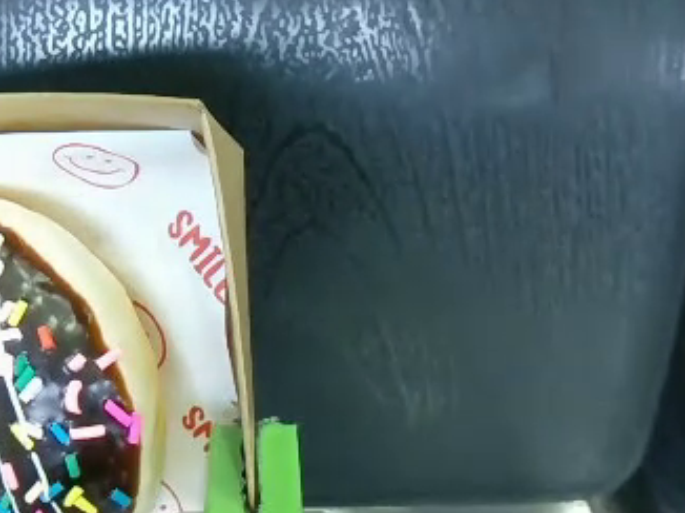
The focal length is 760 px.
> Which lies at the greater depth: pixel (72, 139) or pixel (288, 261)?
Pixel (288, 261).
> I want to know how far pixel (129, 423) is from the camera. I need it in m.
0.134 meters.
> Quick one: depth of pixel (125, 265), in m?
0.139 meters.
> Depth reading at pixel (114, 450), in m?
0.135 meters.
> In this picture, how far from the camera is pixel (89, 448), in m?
0.134 meters.
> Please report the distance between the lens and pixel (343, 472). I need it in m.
0.262 meters.
